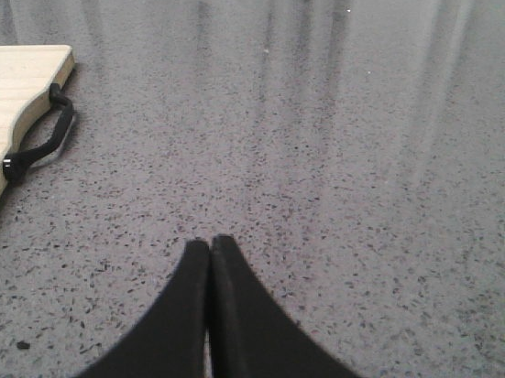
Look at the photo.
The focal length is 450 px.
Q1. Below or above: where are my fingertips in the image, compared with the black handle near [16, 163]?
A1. below

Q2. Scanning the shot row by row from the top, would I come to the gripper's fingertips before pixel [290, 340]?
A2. yes

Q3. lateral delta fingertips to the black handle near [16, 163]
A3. left 0.11 metres

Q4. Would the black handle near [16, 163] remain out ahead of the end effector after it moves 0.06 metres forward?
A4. yes

